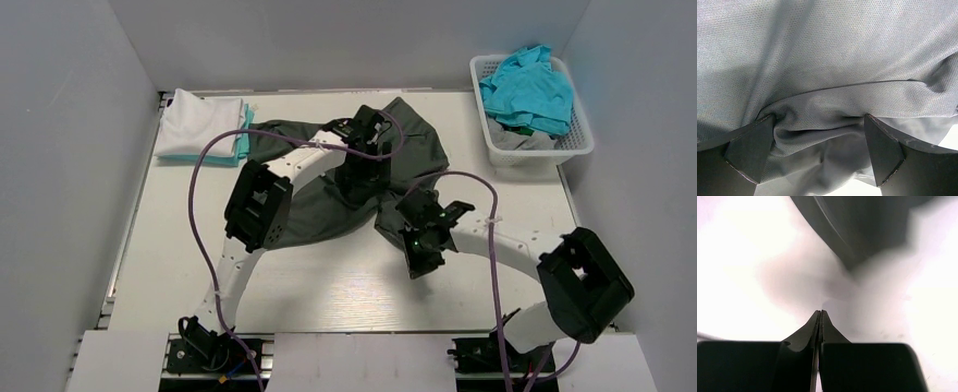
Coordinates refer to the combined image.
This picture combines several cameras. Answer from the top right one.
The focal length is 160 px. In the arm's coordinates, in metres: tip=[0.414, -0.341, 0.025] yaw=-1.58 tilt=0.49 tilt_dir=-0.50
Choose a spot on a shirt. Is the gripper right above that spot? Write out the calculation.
Shirt: at (839, 61)
Going straight down, the gripper lands at: (816, 113)
Error right in the picture ~ 0.023 m
Error up in the picture ~ 0.049 m
Picture right, in the arm's axes = (cos(yaw), sin(yaw)) = (cos(-1.58), sin(-1.58)) = (-0.009, -1.000)
Picture up, in the arm's axes = (-sin(yaw), cos(yaw)) = (1.000, -0.009)
Move = error right * picture right + error up * picture up = 0.023 * (-0.009, -1.000) + 0.049 * (1.000, -0.009) = (0.049, -0.023) m
New position = tip + move = (0.414, -0.341) + (0.049, -0.023) = (0.463, -0.364) m
Distance to move = sqrt(0.049**2 + (-0.023)**2) = 0.054 m
Lined up (within 0.02 m)? 0.054 >= 0.02, so no
